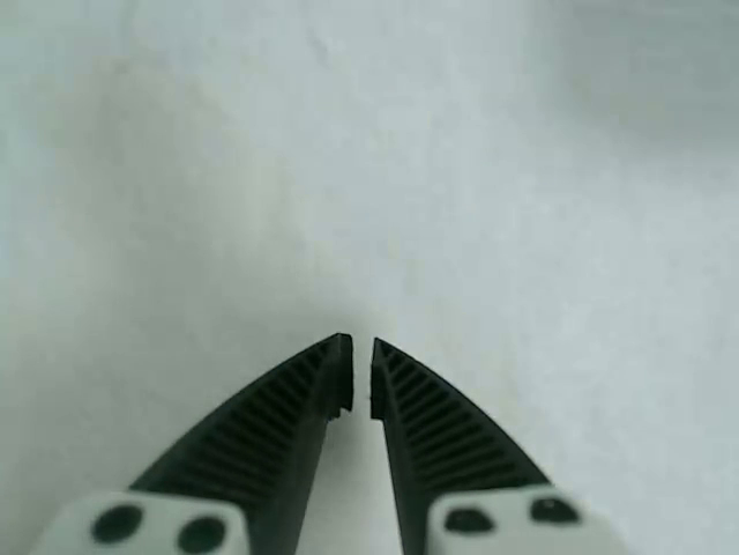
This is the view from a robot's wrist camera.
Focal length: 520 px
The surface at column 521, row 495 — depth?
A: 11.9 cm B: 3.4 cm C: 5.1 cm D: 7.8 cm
D

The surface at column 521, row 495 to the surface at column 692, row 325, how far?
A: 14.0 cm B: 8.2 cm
B

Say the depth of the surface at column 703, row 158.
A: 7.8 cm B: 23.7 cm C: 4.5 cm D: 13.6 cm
D

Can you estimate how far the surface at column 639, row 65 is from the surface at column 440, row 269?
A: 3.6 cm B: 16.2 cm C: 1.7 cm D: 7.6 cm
D

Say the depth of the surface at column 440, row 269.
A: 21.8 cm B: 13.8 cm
B

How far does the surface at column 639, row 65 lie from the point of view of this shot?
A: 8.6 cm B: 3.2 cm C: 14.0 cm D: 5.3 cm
C

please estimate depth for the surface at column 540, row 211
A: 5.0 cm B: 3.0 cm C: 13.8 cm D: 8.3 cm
C

